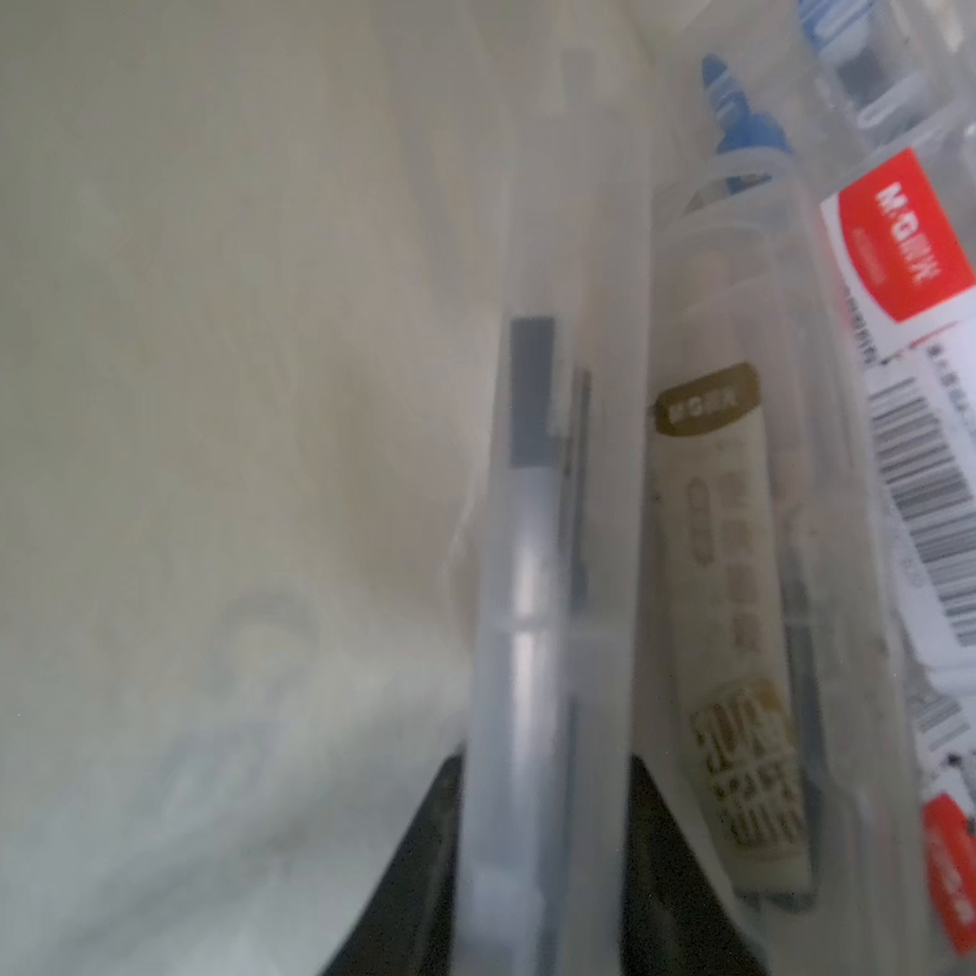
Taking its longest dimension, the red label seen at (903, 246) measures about 21 millimetres.
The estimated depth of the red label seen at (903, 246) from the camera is 81 millimetres.
